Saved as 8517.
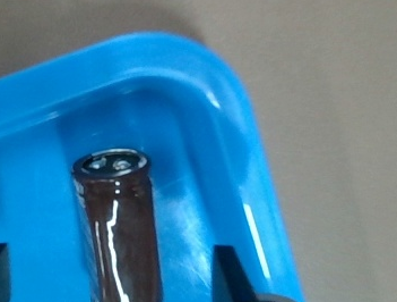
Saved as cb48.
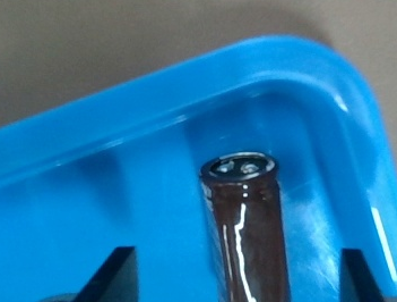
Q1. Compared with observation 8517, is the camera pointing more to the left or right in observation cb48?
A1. left

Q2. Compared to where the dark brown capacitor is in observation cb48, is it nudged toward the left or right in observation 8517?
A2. left

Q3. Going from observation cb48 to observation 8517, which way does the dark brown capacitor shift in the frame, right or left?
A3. left

